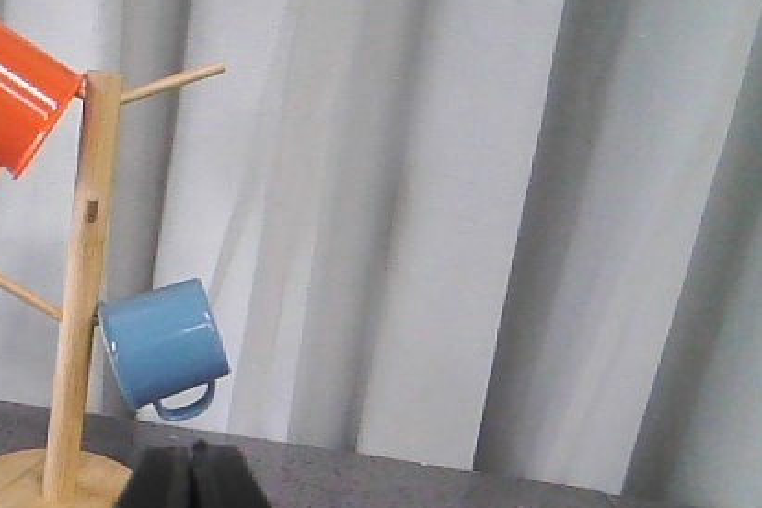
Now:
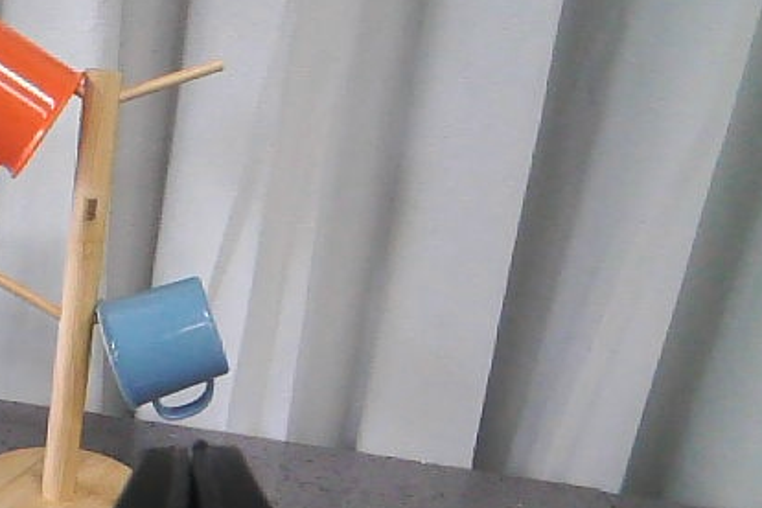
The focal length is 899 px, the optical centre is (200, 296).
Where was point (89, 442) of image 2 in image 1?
[89, 443]
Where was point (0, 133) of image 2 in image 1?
[2, 135]
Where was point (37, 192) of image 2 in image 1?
[38, 193]
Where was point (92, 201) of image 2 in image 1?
[93, 203]
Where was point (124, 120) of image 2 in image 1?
[125, 122]
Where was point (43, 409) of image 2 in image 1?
[43, 410]
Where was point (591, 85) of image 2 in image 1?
[592, 87]
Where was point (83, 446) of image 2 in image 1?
[84, 447]
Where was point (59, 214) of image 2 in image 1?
[60, 215]
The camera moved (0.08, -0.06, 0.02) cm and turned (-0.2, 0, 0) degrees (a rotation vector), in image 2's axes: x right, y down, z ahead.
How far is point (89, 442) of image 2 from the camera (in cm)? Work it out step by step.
Match in image 1: (89, 443)
Lens distortion: small
Without the rotation = (89, 443) rotated by (0.2, 0, 0) degrees = (89, 440)
Shift in y = 440 - 442 = -2 px, too small to triangulate
Depth by eye: about 69.0 cm
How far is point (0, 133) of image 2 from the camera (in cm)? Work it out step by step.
Match in image 1: (2, 135)
Lens distortion: small
Without the rotation = (2, 135) rotated by (0.2, 0, 0) degrees = (2, 132)
Shift in x = 2 - 0 = 2 px, too small to triangulate
Depth by eye: about 51.2 cm
